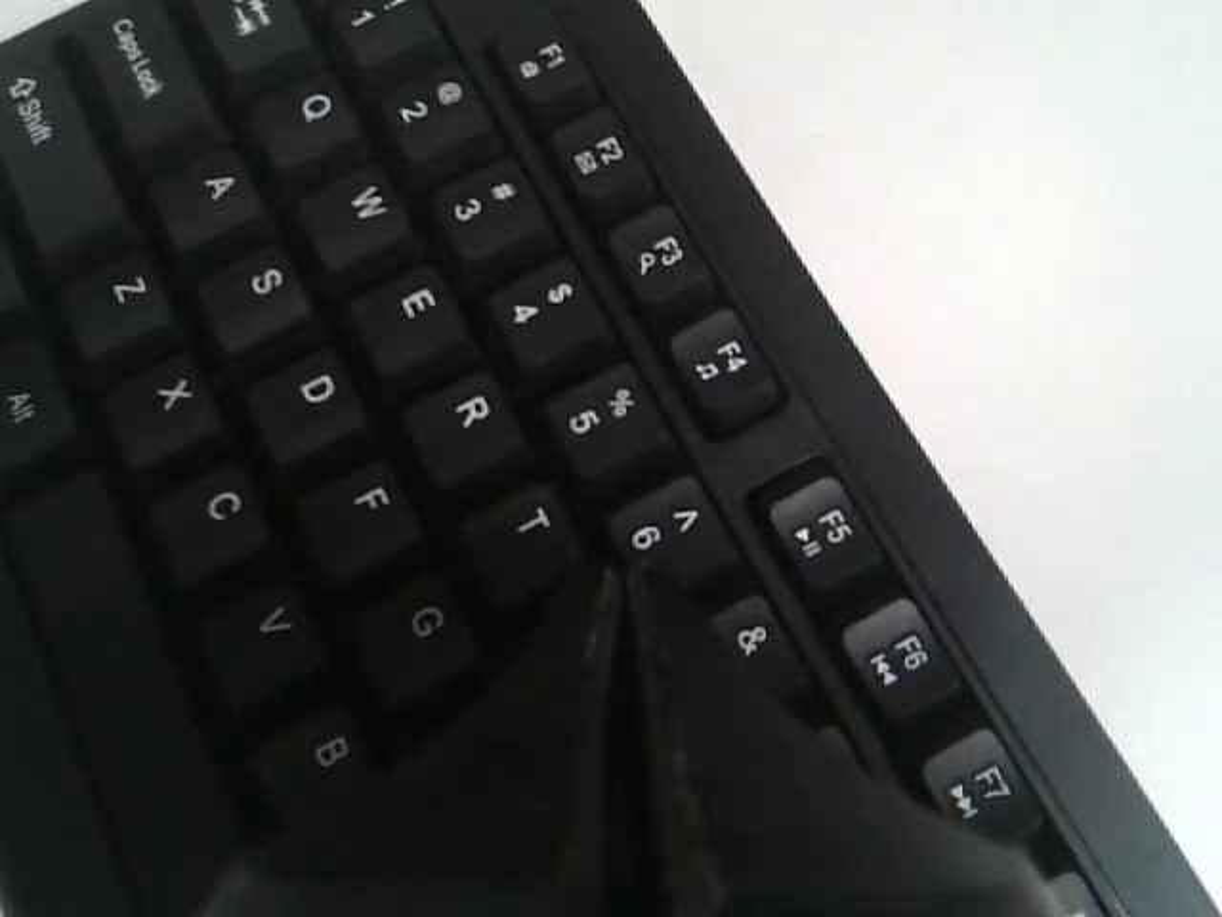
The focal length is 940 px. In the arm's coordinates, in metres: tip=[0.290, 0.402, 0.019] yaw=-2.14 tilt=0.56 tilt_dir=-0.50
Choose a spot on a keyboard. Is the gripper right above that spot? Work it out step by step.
Keyboard: at (316, 392)
Where the gripper would land: (622, 681)
Offset right in the image ≈ -0.046 m
Offset up in the image ≈ 0.041 m
Image right, in the arm's axes = (cos(yaw), sin(yaw)) = (cos(-2.14), sin(-2.14)) = (-0.539, -0.842)
Image up, in the arm's axes = (-sin(yaw), cos(yaw)) = (0.842, -0.539)
Move = offset right × image right + offset up × image up = -0.046 × (-0.539, -0.842) + 0.041 × (0.842, -0.539) = (0.059, 0.017) m
Goal = tip + move = (0.290, 0.402) + (0.059, 0.017) = (0.349, 0.419) m
Distance to move = √(0.059² + 0.017²) = 0.061 m
Lined up (within 0.02 m)? 0.061 ≥ 0.02, so no
